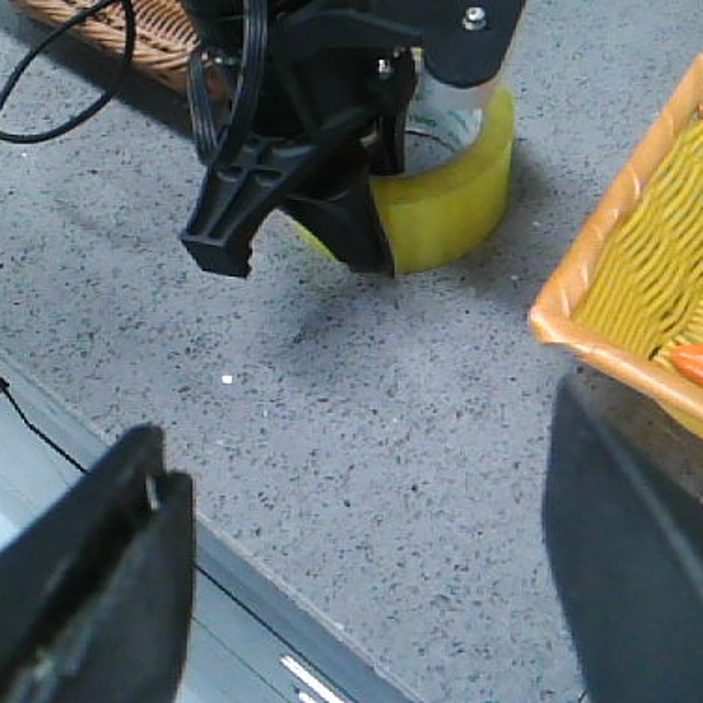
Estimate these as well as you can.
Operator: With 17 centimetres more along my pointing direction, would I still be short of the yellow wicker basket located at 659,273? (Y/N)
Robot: Y
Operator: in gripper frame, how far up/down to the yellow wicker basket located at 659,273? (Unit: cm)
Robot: down: 7.2 centimetres
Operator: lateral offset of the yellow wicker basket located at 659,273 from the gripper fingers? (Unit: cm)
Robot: right: 11.9 centimetres
